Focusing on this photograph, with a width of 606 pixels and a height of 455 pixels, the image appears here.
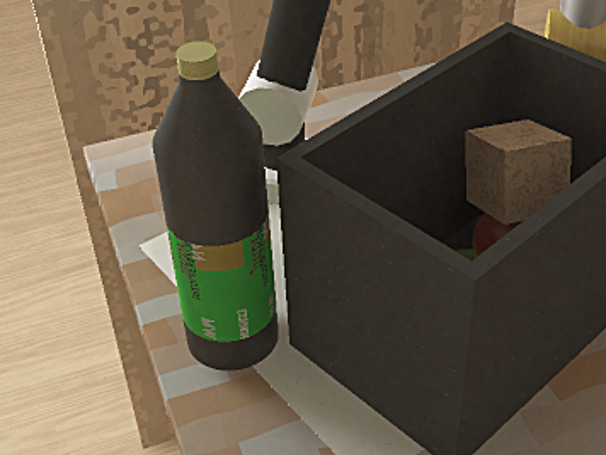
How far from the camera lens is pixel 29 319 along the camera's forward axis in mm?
2137

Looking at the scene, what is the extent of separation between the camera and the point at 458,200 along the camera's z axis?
3.155ft

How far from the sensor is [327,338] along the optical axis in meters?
0.82

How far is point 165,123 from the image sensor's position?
2.364 ft

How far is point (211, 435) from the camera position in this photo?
2.663ft

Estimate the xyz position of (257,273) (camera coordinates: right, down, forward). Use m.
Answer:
(-0.039, 0.039, 0.803)

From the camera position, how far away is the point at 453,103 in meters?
0.87

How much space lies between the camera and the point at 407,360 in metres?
0.74

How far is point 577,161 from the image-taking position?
893 millimetres

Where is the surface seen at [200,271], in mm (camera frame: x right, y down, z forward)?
(-86, 37, 785)

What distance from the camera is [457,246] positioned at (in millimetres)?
975

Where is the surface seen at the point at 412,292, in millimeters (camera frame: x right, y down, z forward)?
(81, 48, 691)
